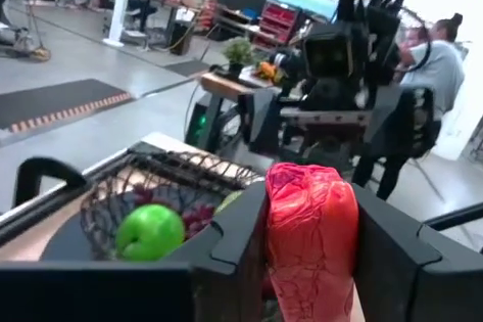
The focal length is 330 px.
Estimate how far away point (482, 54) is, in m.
4.73
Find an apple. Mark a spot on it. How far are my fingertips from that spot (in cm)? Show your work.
Where the fingertips would meet: at (310, 198), depth ≈ 11.0 cm
Apple: at (149, 238), depth ≈ 38.9 cm
Ahead = object depth - fingertip depth = 38.9 - 11.0 = 27.9 cm
Right of the fingertips ≈ -16.4 cm
Down from the fingertips ≈ 9.7 cm
Straight-line distance = √(ahead² + right² + down²) = √(27.9² + (-16.4)² + 9.7²) = 33.8 cm
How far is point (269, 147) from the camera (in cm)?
31.2
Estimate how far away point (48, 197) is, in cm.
47.4
